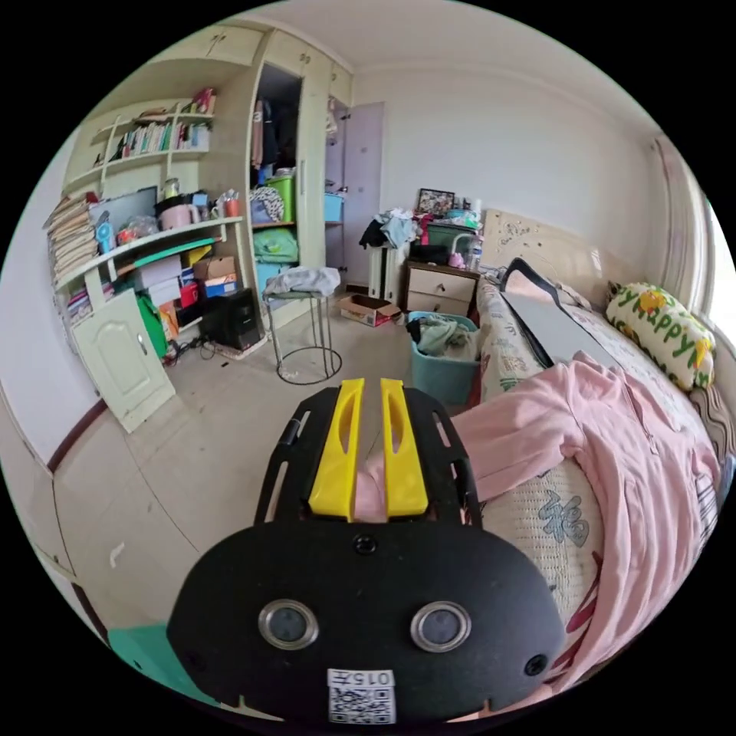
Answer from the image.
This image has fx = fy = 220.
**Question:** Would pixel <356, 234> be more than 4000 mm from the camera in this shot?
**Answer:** No.

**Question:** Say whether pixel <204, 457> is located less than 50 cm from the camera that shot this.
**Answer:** No.

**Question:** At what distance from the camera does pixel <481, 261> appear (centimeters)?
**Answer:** 172.3

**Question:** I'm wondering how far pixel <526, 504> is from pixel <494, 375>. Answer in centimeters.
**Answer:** 37.8

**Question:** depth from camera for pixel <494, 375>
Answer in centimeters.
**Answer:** 53.8

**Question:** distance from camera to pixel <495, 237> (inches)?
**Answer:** 62.2

